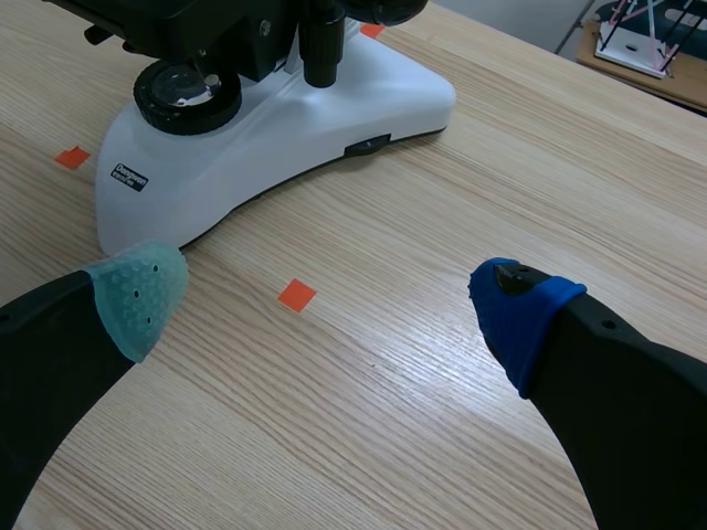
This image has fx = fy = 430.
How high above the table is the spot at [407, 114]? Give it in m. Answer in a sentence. Measured up from the table, the spot at [407, 114] is at 0.035 meters.
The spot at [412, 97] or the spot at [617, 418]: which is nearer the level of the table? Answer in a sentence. The one that's lower is the spot at [412, 97].
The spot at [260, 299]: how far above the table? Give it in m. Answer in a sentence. Relative to the table, the height of the spot at [260, 299] is 0.000 meters.
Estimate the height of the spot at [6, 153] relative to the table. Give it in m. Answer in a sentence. Relative to the table, the height of the spot at [6, 153] is 0.000 meters.
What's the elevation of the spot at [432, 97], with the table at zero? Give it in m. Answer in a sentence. Measured up from the table, the spot at [432, 97] is at 0.039 meters.
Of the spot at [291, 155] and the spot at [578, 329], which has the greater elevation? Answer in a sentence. The one that's higher is the spot at [578, 329].
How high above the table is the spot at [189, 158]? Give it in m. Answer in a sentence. Relative to the table, the height of the spot at [189, 158] is 0.066 meters.
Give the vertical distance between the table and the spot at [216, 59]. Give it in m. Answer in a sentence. Relative to the table, the height of the spot at [216, 59] is 0.095 meters.
